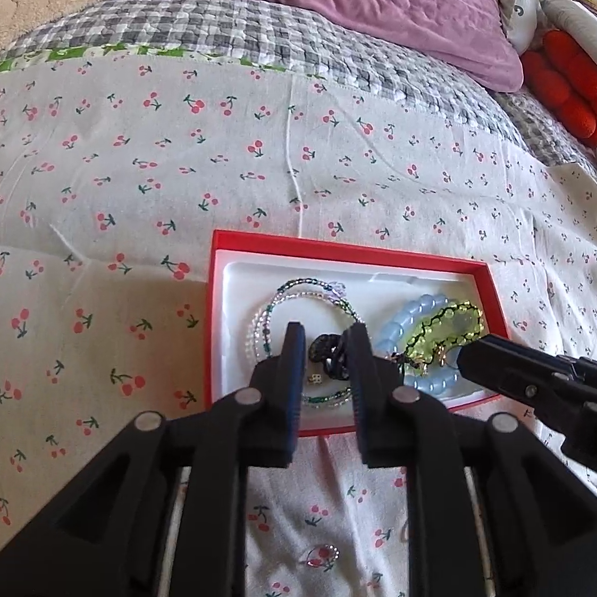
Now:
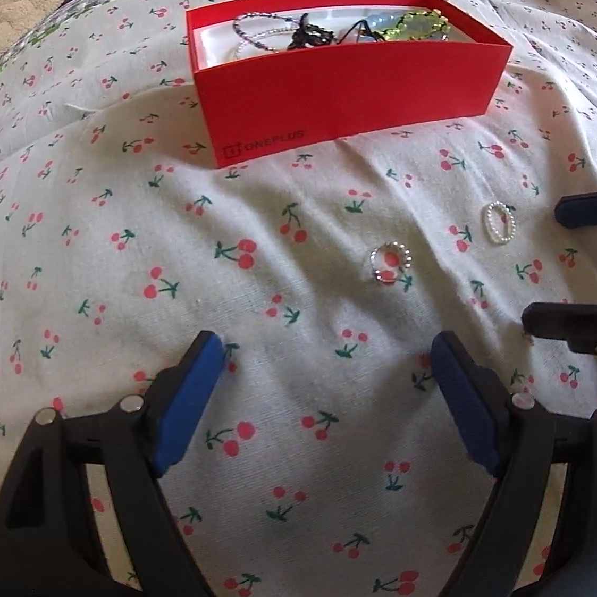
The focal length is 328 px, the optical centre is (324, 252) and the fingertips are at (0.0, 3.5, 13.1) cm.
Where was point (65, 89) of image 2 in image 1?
[56, 195]
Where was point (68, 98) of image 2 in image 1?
[56, 218]
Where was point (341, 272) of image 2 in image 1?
[285, 555]
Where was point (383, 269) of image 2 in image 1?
[314, 558]
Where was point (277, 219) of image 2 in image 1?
[248, 510]
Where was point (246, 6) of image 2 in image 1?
[290, 247]
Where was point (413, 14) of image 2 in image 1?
[455, 309]
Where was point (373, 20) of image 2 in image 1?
[414, 309]
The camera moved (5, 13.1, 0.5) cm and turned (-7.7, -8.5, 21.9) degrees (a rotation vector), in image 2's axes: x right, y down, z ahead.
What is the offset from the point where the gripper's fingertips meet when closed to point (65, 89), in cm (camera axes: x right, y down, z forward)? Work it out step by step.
Same point in image 1: (56, 195)
Lens distortion: too large to triangulate
Depth ≈ 16.9 cm
Right of the camera ≈ -20.0 cm
Down from the camera ≈ -12.6 cm
From the fingertips = (right, down, depth) − fingertips = (-20.0, -12.6, 16.9) − (0.0, 3.5, 13.1) = (-20.0, -16.1, 3.8) cm
Between the fingers? no
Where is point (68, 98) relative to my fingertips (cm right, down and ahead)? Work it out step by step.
Same point in image 1: (56, 218)
Lens distortion: too large to triangulate
Depth ≈ 16.8 cm
Right of the camera ≈ -19.1 cm
Down from the camera ≈ -11.5 cm
From the fingertips = (right, down, depth) − fingertips = (-19.1, -11.5, 16.8) − (0.0, 3.5, 13.1) = (-19.1, -15.0, 3.7) cm
Between the fingers? no
